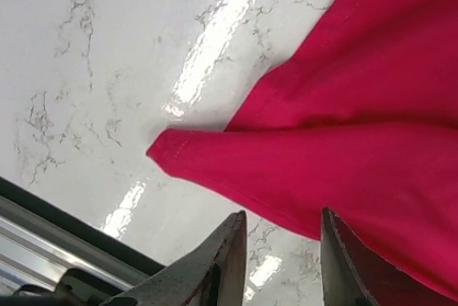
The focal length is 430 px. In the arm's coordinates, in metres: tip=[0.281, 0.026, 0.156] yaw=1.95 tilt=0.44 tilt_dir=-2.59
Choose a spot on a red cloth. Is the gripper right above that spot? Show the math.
Red cloth: at (449, 110)
Going straight down, the gripper lands at: (302, 101)
Error right in the picture ≈ 0.094 m
Error up in the picture ≈ -0.005 m
Picture right, in the arm's axes = (cos(yaw), sin(yaw)) = (cos(1.95), sin(1.95)) = (-0.370, 0.929)
Picture up, in the arm's axes = (-sin(yaw), cos(yaw)) = (-0.929, -0.370)
Move = error right × picture right + error up × picture up = 0.094 × (-0.370, 0.929) + (-0.005) × (-0.929, -0.370) = (-0.030, 0.089) m
Goal = tip + move = (0.281, 0.026) + (-0.030, 0.089) = (0.251, 0.115) m
Length of the move = √((-0.030)² + 0.089²) = 0.094 m
Lined up (within 0.02 m)? 0.094 ≥ 0.02, so no
